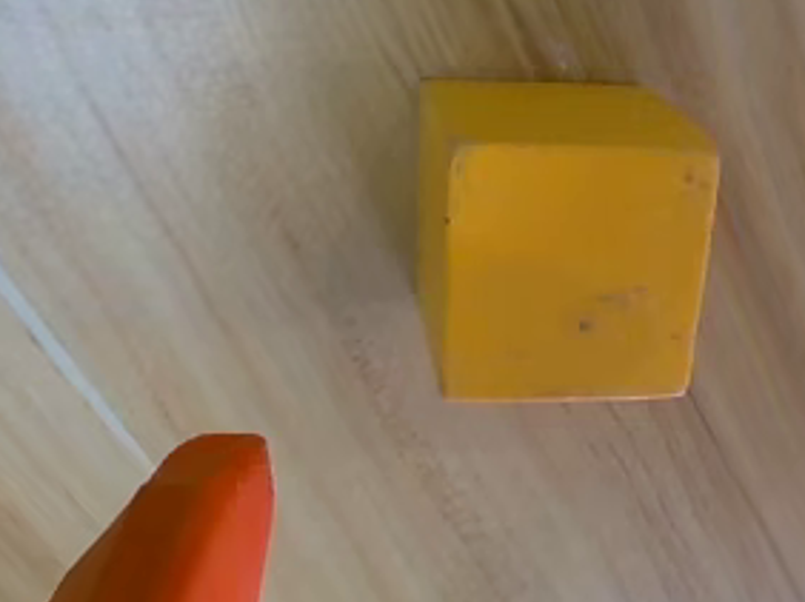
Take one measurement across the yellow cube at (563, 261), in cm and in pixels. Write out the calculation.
Real span: about 5.1 cm
Edge pixels: (559, 401), (570, 85)
Span in the image = sqrt((570 - 559)^2 + (401 - 85)^2) = 316 px
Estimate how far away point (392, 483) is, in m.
0.222
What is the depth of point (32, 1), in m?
0.168
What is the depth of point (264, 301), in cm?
19.8
